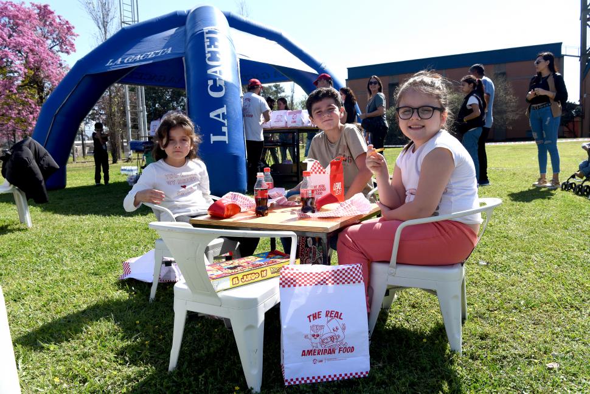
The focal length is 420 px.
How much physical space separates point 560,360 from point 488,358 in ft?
1.14

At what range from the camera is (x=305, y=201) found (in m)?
2.62

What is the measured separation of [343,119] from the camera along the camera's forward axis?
5.12m

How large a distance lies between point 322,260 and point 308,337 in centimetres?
77

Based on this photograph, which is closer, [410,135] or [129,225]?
[410,135]

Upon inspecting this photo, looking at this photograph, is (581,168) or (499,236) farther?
(581,168)

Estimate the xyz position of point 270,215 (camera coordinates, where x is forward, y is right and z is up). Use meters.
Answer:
(2.64, -0.15, -0.12)

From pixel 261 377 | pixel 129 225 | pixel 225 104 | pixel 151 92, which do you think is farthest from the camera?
pixel 151 92

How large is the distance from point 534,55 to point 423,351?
39966mm

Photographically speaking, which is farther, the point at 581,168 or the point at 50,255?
the point at 581,168

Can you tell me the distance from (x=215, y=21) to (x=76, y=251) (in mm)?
4709

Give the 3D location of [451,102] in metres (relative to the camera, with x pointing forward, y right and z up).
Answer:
(2.35, 0.88, 0.53)

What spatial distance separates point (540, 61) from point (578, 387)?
6092 mm

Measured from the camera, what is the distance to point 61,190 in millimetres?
9336

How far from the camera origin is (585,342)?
2299 millimetres

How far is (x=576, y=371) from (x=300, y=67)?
894 centimetres

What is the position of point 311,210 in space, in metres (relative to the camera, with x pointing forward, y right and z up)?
(2.62, 0.10, -0.08)

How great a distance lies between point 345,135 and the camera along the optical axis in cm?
330

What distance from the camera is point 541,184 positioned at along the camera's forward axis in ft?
23.5

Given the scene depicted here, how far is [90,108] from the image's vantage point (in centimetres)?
935

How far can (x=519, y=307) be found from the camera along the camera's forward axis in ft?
9.07

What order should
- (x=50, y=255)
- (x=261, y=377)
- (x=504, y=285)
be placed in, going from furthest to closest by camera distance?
1. (x=50, y=255)
2. (x=504, y=285)
3. (x=261, y=377)

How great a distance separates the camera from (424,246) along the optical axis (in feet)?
6.95
